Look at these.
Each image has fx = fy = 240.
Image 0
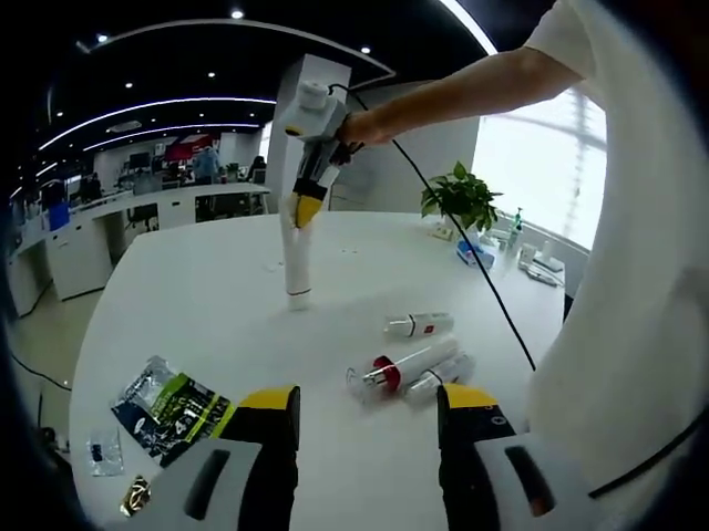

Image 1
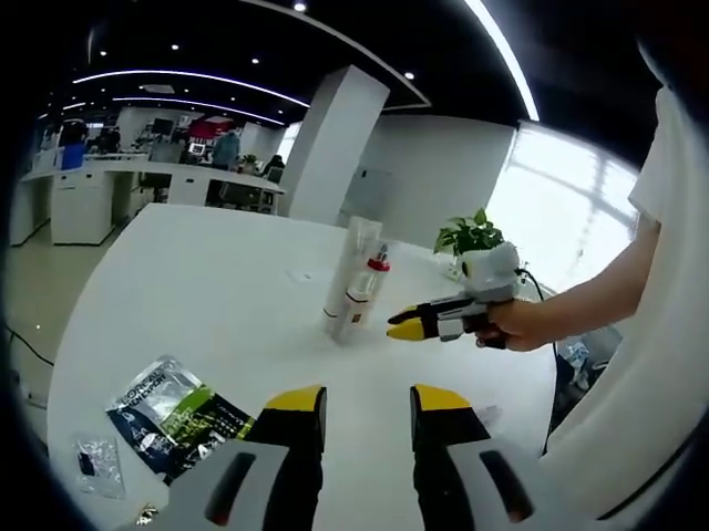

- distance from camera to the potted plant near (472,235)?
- 990 millimetres.
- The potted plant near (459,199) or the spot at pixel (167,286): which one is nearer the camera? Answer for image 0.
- The spot at pixel (167,286).
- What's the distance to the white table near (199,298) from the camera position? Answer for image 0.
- 351 millimetres.
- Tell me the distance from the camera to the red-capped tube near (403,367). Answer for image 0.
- 263 millimetres.
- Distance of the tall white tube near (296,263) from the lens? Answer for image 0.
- 350 millimetres.
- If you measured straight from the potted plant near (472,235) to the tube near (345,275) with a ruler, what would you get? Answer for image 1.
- 865 millimetres.
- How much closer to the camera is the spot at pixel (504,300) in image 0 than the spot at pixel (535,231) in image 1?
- 1353 millimetres.
